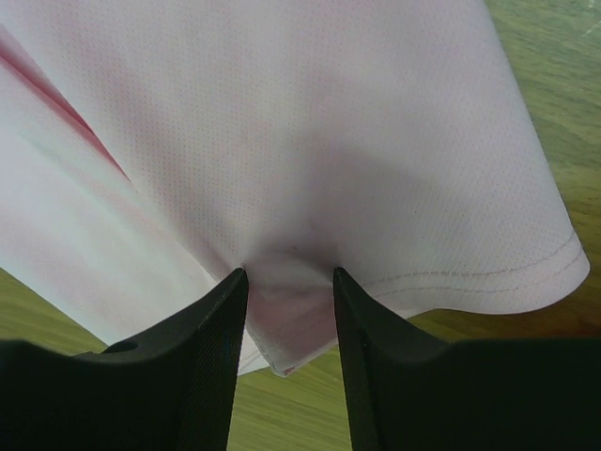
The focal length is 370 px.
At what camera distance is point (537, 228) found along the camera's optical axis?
12.0cm

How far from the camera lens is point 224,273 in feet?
0.528

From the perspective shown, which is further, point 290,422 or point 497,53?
point 290,422

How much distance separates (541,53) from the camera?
0.095 m

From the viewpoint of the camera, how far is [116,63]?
0.121 meters

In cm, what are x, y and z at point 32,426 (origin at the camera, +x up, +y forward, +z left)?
(-2.1, 3.8, 2.8)

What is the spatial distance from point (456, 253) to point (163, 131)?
4.57 inches

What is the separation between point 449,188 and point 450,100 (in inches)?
1.17

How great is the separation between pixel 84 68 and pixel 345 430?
0.735ft

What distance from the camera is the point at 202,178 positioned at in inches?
5.52

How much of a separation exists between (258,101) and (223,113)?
1.4 cm

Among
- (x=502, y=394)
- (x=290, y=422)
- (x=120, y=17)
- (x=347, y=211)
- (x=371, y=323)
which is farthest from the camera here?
(x=290, y=422)

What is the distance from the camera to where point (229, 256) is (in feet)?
0.514

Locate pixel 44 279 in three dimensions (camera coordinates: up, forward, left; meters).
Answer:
(-0.026, 0.185, 0.131)

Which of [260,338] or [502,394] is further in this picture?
[260,338]

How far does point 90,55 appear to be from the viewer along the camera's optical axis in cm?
12.0

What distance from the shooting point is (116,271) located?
0.584 ft

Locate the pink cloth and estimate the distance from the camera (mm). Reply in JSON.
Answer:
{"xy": [291, 310], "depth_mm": 167}
